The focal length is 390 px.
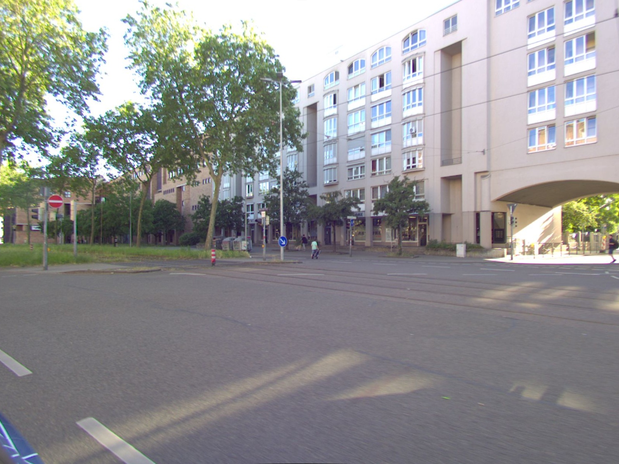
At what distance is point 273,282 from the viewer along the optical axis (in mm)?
12032

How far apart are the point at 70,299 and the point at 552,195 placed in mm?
36572

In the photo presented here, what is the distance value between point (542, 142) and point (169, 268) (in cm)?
2740

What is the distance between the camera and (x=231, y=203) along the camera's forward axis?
51741 millimetres

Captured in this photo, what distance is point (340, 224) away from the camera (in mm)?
37153

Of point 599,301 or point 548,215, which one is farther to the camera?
point 548,215

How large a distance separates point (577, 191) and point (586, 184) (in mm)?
3762

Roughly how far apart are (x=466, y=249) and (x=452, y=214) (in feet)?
17.4

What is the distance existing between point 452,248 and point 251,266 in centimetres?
1846

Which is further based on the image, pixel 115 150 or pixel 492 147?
pixel 115 150

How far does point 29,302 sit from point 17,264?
1357cm

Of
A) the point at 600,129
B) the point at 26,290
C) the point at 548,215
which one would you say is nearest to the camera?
the point at 26,290

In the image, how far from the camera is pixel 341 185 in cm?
4233

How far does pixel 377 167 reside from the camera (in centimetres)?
3861

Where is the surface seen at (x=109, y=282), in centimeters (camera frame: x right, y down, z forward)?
(-633, 156, 1216)

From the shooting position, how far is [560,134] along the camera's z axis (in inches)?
1045

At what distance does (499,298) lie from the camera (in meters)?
8.97

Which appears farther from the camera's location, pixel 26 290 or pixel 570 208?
pixel 570 208

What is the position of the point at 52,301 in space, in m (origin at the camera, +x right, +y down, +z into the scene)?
(-5.82, 1.52, 8.65)

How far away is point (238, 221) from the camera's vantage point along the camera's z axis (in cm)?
5046

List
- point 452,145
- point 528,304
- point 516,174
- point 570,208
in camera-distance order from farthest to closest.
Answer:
1. point 570,208
2. point 452,145
3. point 516,174
4. point 528,304

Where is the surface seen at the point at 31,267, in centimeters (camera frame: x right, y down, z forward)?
(-1367, 170, 1884)

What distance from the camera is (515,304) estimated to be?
8.14m
